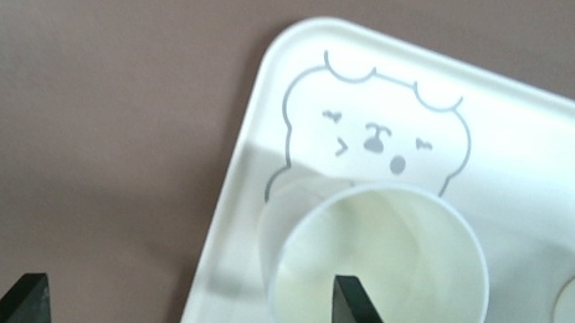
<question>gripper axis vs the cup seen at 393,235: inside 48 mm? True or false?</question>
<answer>false</answer>
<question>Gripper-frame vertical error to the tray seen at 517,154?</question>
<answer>It's 36 mm up.</answer>
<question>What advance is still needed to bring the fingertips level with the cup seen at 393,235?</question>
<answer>About 68 mm along the axis.</answer>
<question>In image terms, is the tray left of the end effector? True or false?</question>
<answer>false</answer>
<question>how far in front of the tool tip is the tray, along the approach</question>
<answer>Still 91 mm.</answer>
